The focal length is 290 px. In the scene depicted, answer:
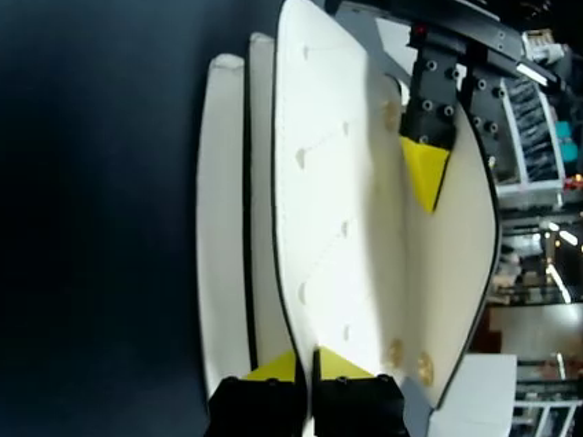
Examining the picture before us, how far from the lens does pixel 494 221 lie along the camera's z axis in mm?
89

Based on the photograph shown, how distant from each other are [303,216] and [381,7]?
103 mm

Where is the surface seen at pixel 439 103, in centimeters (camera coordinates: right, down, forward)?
(7.1, -5.8, 12.2)

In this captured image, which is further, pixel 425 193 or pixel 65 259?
pixel 425 193

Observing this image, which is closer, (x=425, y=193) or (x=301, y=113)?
(x=301, y=113)

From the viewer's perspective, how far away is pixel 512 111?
1.81m

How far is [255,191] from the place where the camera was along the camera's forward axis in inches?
5.91

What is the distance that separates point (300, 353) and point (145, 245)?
0.246 ft

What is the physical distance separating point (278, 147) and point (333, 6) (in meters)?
0.08

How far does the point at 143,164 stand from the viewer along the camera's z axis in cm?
11.3

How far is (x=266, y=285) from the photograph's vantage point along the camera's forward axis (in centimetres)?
14.1

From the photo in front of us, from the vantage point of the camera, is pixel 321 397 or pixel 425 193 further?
pixel 425 193

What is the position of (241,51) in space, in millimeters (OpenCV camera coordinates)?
(-32, -105, 160)

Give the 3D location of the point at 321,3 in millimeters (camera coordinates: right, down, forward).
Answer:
(27, -227, 244)

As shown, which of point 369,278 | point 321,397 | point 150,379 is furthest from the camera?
point 369,278

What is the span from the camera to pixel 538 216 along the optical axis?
1998mm

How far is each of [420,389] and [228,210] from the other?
365 millimetres

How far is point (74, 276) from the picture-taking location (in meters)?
0.09

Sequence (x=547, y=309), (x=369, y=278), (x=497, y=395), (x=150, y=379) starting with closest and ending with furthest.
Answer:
1. (x=150, y=379)
2. (x=369, y=278)
3. (x=497, y=395)
4. (x=547, y=309)

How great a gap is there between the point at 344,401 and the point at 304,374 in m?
0.02

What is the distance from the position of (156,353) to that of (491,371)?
65.3cm

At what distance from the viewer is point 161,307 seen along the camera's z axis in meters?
0.11

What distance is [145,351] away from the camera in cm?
10.1
